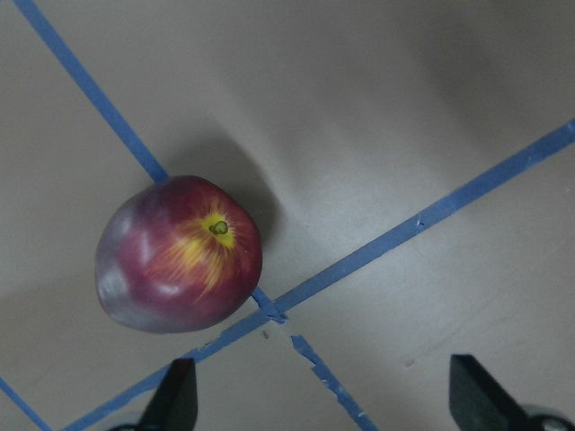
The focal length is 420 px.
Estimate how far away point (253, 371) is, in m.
0.276
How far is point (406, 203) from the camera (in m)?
0.219
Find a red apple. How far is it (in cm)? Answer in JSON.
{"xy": [178, 255], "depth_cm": 17.7}
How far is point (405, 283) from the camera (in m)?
0.234
